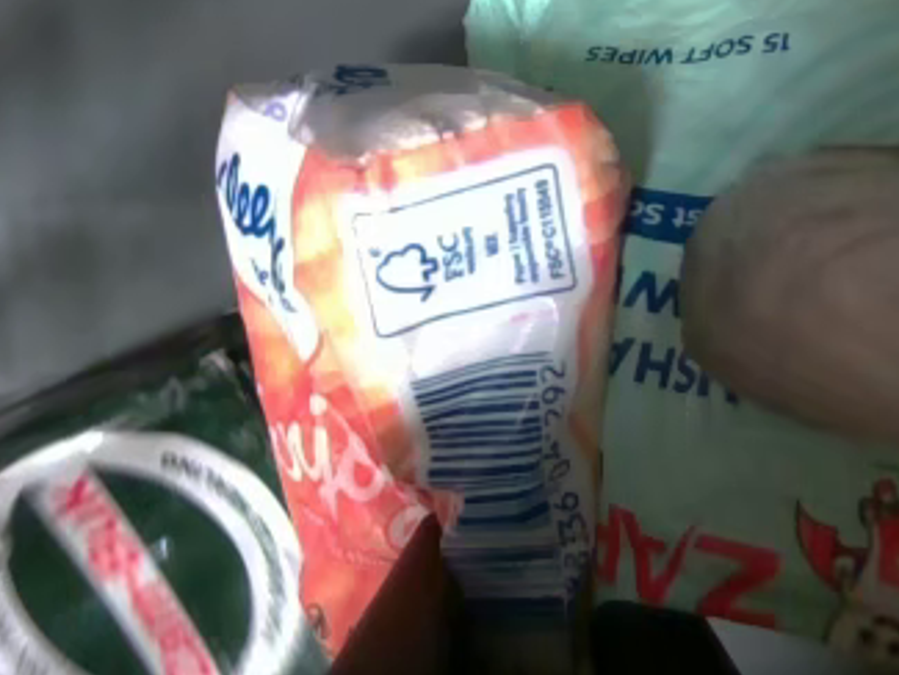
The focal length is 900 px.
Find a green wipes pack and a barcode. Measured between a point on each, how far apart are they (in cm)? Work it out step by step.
Green wipes pack: pixel (81, 526), depth ≈ 14.6 cm
Barcode: pixel (474, 399), depth ≈ 8.1 cm
Difference across the image ≈ 7.4 cm
Depth difference = 14.6 − 8.1 = 6.5 cm
Total distance = √(difference across the image² + depth difference²) = √(7.4² + 6.5²) = 9.8 cm
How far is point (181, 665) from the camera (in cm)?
15.0
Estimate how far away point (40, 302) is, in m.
0.16
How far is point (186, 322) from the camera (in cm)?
16.0
